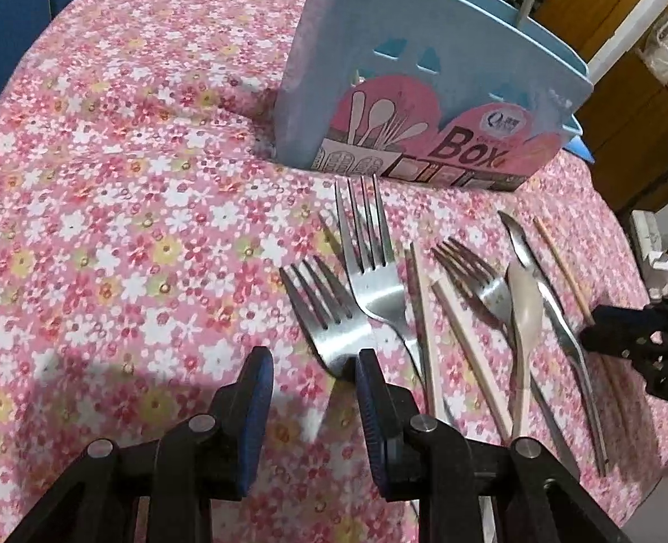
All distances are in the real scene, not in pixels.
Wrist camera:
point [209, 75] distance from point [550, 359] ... 0.264 m
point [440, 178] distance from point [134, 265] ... 0.172 m
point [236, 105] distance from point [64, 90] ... 0.110 m
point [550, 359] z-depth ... 0.172 m
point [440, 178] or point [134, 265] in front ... point [134, 265]
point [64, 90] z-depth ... 0.136 m
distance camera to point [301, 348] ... 0.130 m
